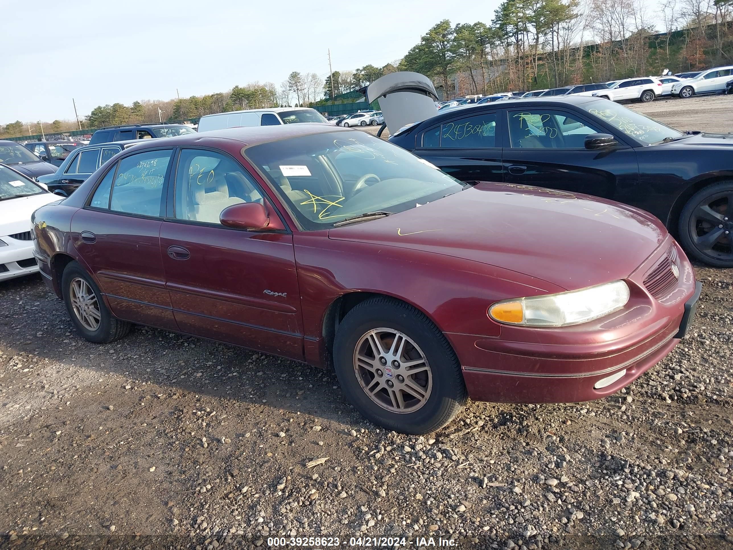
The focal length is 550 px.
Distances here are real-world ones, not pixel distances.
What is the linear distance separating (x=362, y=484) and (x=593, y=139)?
391 cm

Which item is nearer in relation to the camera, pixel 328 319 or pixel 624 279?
pixel 624 279

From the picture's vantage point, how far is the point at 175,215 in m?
3.64

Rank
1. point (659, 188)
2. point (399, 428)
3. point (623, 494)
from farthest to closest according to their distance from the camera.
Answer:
point (659, 188) → point (399, 428) → point (623, 494)

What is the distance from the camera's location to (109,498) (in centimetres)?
266

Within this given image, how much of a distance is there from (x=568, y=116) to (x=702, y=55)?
58.2 m

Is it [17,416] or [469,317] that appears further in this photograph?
[17,416]

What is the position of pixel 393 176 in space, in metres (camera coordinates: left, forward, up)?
(-0.18, 3.67, 0.66)

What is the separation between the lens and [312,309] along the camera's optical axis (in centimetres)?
304

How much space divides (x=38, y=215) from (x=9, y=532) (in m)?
3.12

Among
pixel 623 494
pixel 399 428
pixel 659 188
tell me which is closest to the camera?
pixel 623 494

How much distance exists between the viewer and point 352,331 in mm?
2871

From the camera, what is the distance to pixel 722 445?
2525 millimetres

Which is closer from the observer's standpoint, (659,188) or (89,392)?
(89,392)

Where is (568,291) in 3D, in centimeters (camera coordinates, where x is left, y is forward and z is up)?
(-88, 240, -7)

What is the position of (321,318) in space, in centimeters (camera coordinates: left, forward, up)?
(25, 303, -24)

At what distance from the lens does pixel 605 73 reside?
192 feet

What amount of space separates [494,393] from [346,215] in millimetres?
1302

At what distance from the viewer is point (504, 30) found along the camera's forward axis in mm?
68812

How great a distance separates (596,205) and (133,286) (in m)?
3.20

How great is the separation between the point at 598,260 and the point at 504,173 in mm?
3277

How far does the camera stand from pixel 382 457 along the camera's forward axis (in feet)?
9.02

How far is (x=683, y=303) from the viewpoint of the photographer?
279cm
